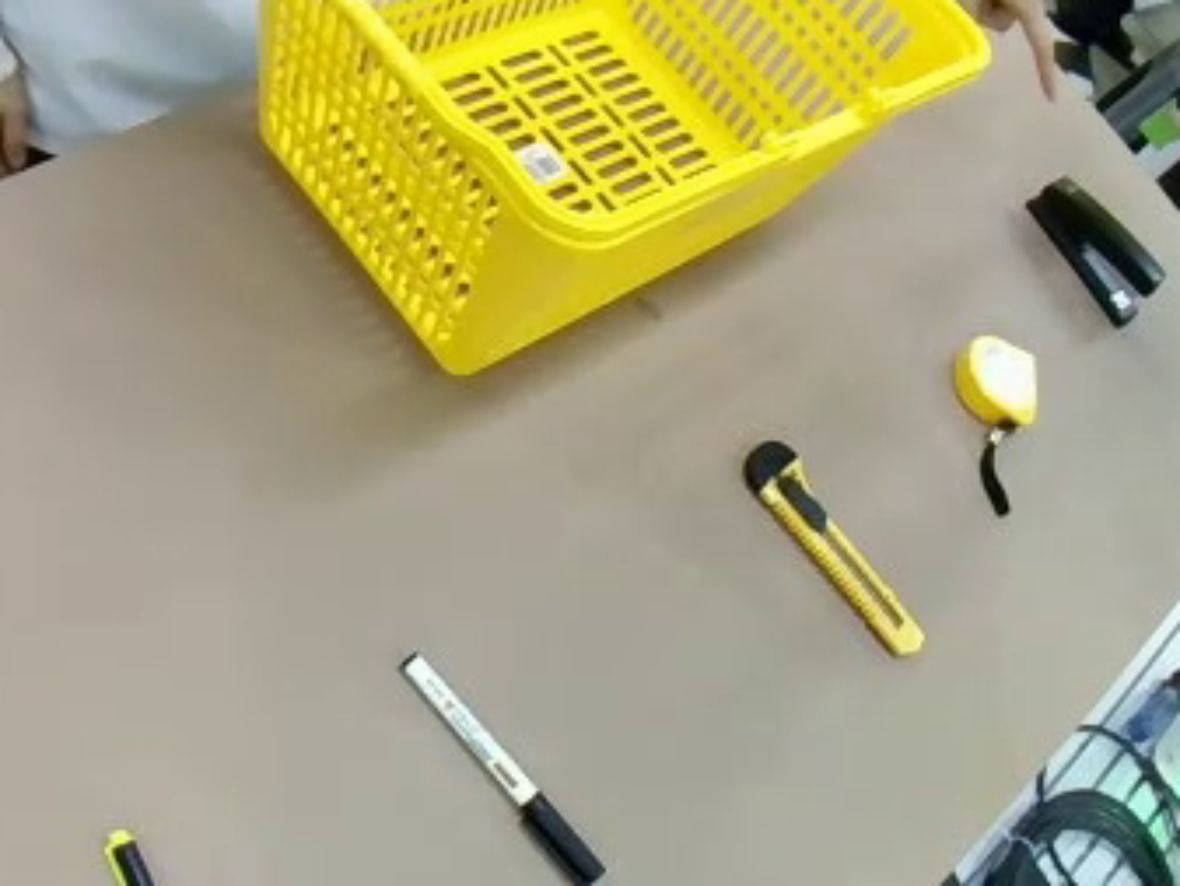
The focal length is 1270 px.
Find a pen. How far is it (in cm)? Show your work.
Pixel: (540, 814)
Endpoints: (408, 664), (594, 882)
Apparent size = sqrt((594 - 408)**2 + (882 - 664)**2) = 287 px
Physical size ~ 13.5 cm
Distance = focal length * physical size / apparent size = 1270 * 13.5 / 287 = 59.7 cm
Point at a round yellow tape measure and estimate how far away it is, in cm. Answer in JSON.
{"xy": [992, 372], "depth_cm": 75.7}
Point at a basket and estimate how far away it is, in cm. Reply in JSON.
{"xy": [579, 26], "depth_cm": 76.8}
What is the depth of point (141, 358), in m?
0.610
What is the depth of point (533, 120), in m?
0.728
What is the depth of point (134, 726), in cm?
55.3
